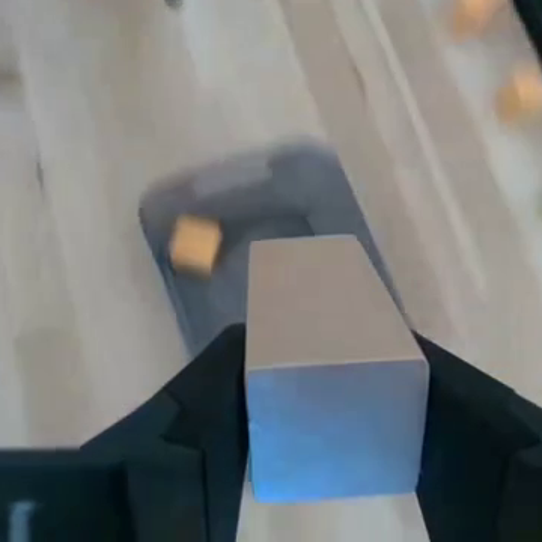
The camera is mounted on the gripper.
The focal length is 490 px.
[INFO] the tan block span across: 30 mm.
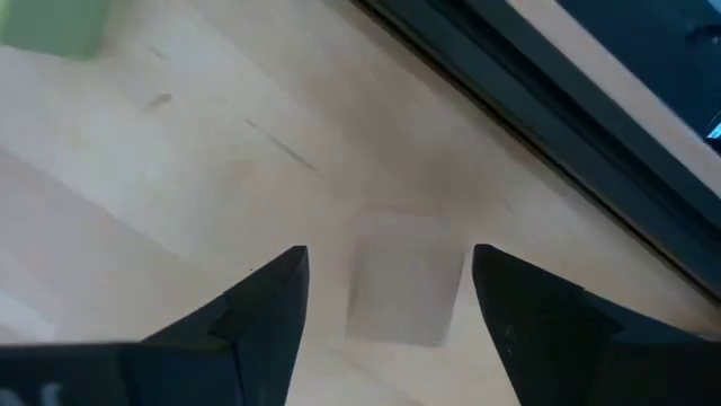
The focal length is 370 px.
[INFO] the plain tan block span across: 36 mm.
